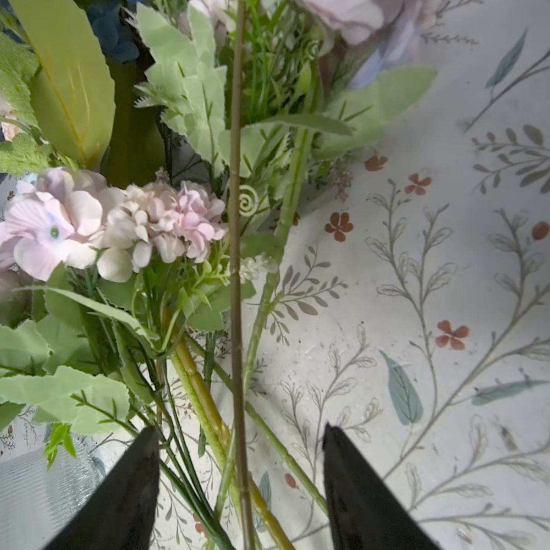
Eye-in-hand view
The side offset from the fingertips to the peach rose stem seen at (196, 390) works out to 2.5cm to the left.
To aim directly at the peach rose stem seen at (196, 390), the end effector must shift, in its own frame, down.
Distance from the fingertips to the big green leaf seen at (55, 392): 11.8cm.
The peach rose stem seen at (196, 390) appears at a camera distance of 17.9cm.
